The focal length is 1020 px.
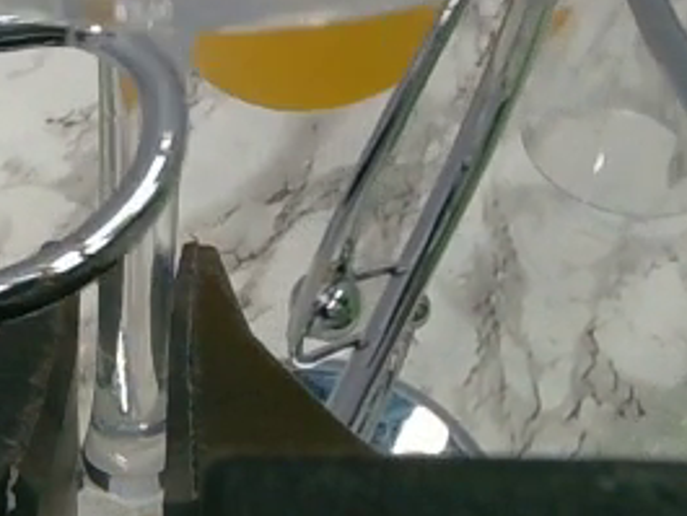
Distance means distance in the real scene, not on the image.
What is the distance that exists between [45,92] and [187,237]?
119 millimetres

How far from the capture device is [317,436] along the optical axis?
0.08 metres

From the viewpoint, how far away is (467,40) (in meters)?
0.57

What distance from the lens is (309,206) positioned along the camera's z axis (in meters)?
0.49

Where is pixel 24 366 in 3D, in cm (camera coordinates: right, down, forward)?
(-3.1, 1.1, 9.7)

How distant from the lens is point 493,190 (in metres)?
0.51

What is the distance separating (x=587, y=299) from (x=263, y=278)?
0.15 m

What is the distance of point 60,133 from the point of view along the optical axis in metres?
0.49

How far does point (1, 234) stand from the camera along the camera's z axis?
458 millimetres

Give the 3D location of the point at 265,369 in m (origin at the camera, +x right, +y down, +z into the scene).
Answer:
(-0.008, 0.011, 0.100)

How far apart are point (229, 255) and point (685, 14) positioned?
0.26 meters

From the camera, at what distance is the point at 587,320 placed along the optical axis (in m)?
0.48

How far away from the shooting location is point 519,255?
1.614ft

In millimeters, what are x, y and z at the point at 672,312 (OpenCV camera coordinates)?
(145, 23, 486)

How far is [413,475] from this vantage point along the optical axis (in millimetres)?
36
